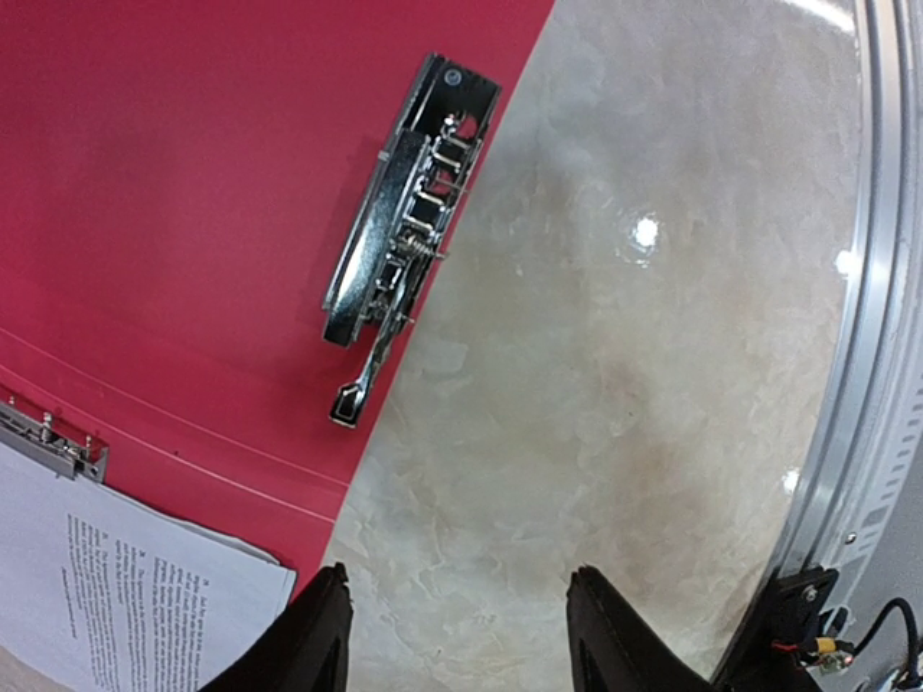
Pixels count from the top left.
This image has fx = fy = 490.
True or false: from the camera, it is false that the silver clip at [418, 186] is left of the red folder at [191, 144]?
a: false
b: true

b

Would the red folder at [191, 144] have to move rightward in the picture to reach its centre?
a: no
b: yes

b

